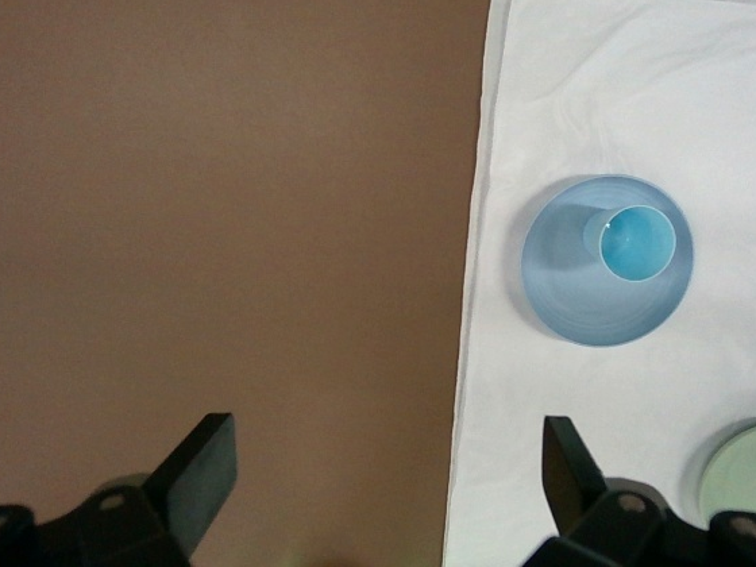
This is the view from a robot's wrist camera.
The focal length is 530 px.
Is the cup at pixel <637, 245> small enough across to fit a 50 mm opening?
Options: No | Yes
=> No
